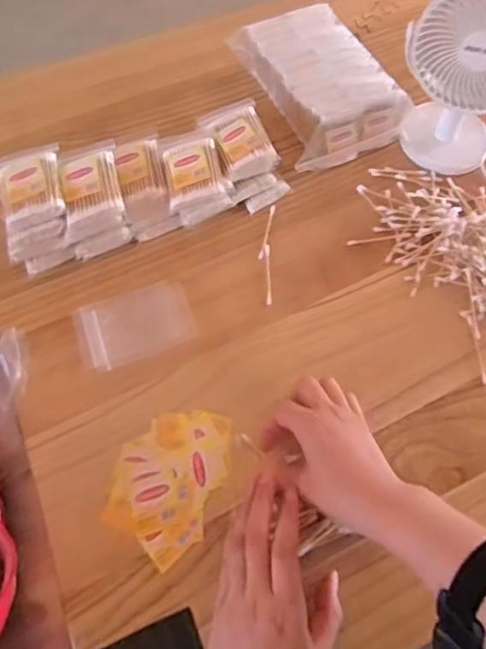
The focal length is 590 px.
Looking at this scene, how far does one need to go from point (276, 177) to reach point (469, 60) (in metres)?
0.25

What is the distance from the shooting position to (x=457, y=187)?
685 mm

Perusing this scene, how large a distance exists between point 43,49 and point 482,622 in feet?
4.98

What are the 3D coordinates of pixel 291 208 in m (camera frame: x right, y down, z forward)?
(0.057, -0.140, 0.684)

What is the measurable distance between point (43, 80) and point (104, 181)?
31.7cm

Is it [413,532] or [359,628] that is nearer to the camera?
[413,532]

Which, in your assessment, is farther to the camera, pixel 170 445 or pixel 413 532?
pixel 170 445

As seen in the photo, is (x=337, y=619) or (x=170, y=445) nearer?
(x=337, y=619)

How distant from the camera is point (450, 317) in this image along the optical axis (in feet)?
2.03

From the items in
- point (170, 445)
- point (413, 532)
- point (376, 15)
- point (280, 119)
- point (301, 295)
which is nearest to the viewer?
point (413, 532)

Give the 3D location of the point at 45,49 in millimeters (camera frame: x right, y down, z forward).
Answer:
(-510, -705, 1432)

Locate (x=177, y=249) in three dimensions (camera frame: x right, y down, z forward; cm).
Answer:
(-7.2, -8.7, 65.4)

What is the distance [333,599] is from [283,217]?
37.3cm

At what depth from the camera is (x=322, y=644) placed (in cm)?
50.6

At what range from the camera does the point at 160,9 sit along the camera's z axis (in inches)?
59.53

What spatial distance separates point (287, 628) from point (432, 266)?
36.2 centimetres

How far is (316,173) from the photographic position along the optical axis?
0.70m

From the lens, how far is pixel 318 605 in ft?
1.71

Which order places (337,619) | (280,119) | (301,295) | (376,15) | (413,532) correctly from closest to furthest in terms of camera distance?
(413,532) → (337,619) → (301,295) → (280,119) → (376,15)

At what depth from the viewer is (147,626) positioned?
536 millimetres

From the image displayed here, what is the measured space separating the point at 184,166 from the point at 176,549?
351 mm

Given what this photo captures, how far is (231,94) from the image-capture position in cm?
74.6

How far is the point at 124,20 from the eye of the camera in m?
1.49
